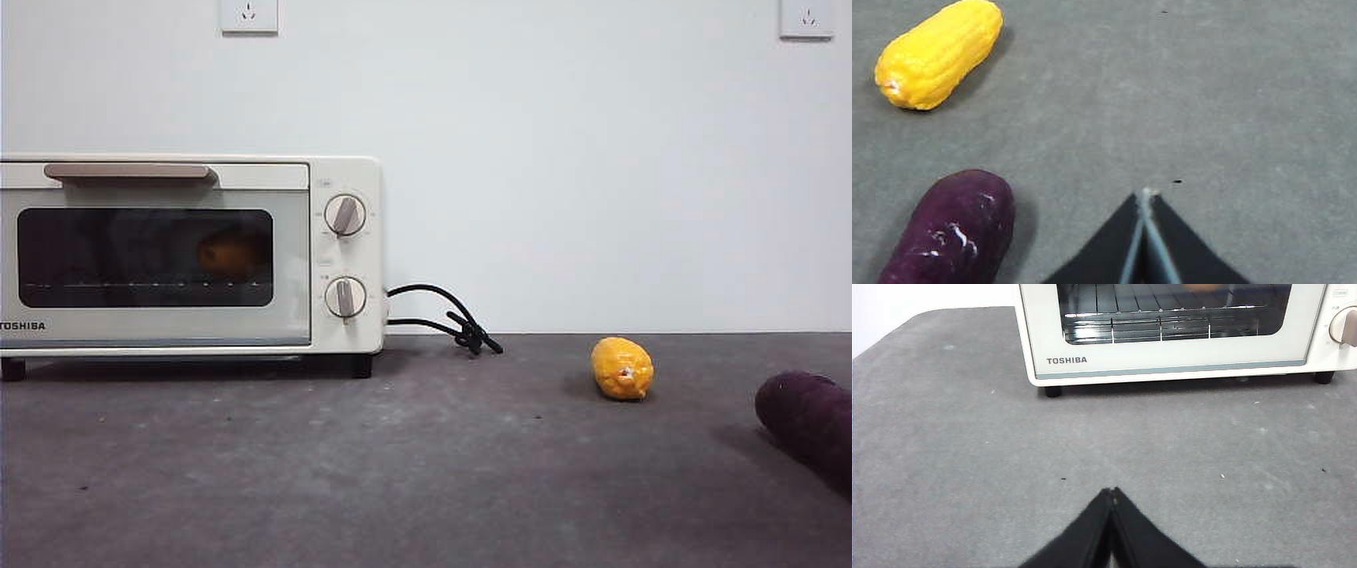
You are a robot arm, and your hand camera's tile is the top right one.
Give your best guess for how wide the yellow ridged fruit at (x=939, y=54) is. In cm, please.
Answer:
4.4 cm.
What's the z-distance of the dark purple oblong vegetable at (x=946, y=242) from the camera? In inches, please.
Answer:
8.3 in.
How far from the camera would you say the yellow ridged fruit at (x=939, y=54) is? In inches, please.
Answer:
13.3 in.
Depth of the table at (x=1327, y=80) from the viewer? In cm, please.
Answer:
43.5 cm.
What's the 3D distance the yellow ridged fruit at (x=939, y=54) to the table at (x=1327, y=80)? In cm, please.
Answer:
29.5 cm.
